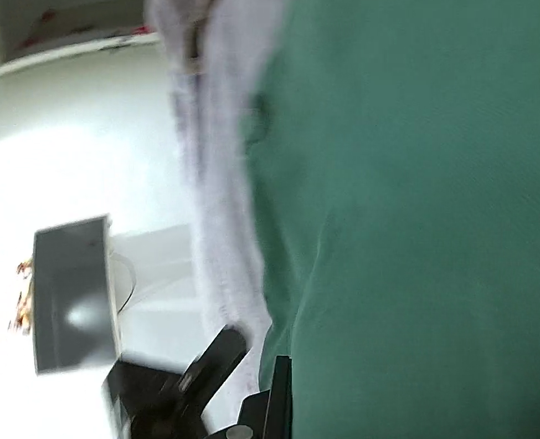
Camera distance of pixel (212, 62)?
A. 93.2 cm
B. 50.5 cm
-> B
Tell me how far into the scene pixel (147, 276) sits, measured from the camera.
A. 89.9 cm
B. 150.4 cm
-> B
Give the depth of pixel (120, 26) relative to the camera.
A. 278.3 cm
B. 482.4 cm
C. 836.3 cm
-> A
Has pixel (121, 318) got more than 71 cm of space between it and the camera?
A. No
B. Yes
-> B
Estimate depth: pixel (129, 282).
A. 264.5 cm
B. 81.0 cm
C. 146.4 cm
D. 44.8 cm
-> C
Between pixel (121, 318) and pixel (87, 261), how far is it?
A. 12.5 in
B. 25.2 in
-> A
